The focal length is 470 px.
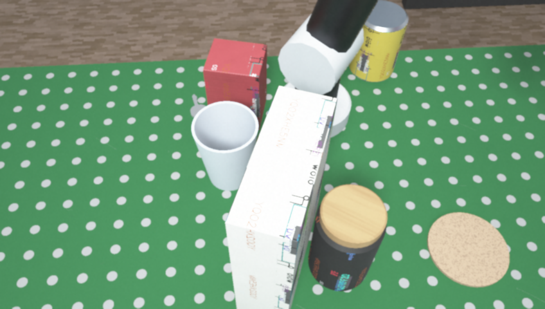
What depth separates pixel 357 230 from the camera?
46.7 centimetres

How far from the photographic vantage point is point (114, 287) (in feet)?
1.847

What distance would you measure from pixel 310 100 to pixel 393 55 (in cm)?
32.7

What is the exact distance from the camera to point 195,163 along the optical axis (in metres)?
0.672

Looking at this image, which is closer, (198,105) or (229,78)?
(229,78)

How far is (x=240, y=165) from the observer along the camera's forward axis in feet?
1.947

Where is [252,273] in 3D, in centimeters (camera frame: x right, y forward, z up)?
(-1.9, 44.9, -11.4)

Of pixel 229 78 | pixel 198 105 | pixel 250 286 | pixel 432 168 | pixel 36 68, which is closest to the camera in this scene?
pixel 250 286

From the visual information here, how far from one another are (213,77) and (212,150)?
126mm

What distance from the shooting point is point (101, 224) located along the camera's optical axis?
2.007ft

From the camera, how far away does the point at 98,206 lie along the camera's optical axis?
2.058ft

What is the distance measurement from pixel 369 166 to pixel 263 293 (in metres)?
0.272

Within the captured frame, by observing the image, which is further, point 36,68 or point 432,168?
point 36,68

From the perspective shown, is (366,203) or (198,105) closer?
(366,203)

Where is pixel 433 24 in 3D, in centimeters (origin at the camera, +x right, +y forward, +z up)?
(70.3, 205.3, 56.6)

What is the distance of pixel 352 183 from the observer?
656mm

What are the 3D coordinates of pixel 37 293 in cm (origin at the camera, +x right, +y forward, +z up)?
(-27.8, 55.7, -16.5)

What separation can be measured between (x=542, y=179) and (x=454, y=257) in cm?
19.7

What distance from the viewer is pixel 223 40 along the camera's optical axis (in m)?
0.660

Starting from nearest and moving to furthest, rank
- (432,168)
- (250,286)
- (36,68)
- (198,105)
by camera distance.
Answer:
(250,286) < (432,168) < (198,105) < (36,68)

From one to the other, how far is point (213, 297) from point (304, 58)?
12.28 inches

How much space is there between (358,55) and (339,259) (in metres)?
0.373

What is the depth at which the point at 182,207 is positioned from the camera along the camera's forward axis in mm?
629
